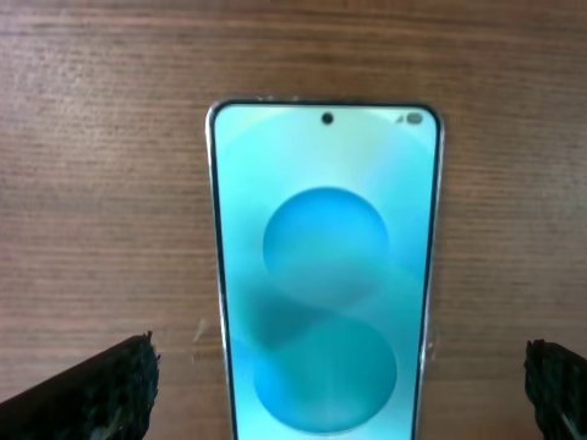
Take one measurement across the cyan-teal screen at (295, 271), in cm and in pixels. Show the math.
True span ≈ 6.7 cm
Opposite edges: (223, 271), (426, 271)
Span in pixels = 426 - 223 = 203 px
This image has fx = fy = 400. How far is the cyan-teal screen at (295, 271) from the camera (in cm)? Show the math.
Depth = focal length × true span / span in pixels = 400 × 6.7 / 203 = 13.2 cm
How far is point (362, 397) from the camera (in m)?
0.147
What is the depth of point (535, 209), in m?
0.142
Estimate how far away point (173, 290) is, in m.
0.136
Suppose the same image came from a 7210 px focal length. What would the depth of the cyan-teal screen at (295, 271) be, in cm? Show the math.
Depth = focal length × true span / span in pixels = 7210 × 6.7 / 203 = 238.0 cm
